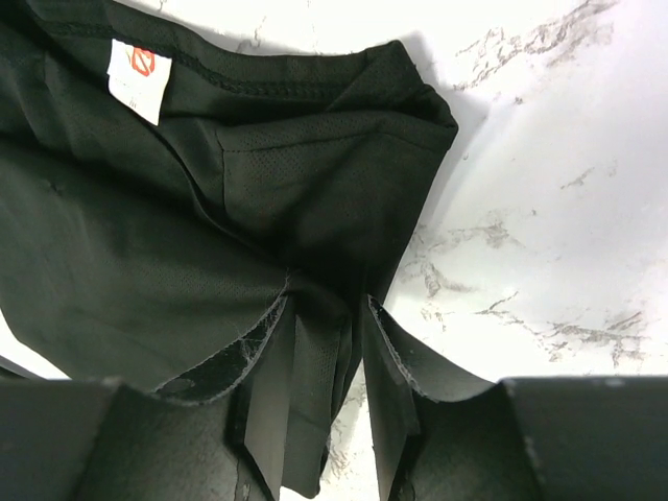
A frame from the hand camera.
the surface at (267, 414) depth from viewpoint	3.5 inches
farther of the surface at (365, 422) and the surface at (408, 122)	The surface at (365, 422)
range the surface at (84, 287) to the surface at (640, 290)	9.3 inches
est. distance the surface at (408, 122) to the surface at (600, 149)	2.1 inches
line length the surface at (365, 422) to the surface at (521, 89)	6.4 inches
